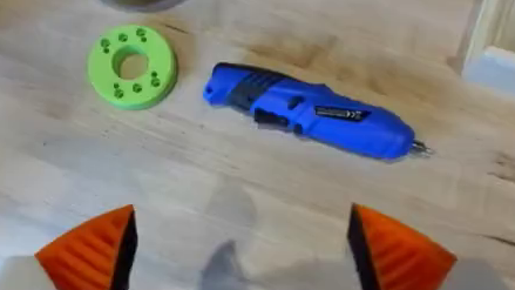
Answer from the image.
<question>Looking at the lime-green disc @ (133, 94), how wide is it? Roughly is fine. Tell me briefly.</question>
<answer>Just about 9 centimeters.</answer>
